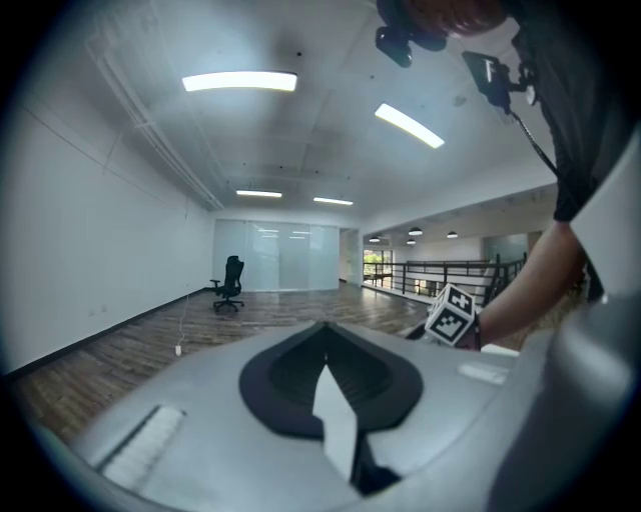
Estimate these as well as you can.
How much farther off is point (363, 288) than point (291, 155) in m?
1.91 m
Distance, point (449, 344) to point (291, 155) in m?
4.19 m
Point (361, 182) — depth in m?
4.43 m
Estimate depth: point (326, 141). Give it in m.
2.90 m
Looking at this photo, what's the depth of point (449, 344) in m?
0.21 m
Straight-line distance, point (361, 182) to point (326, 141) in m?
1.92 m
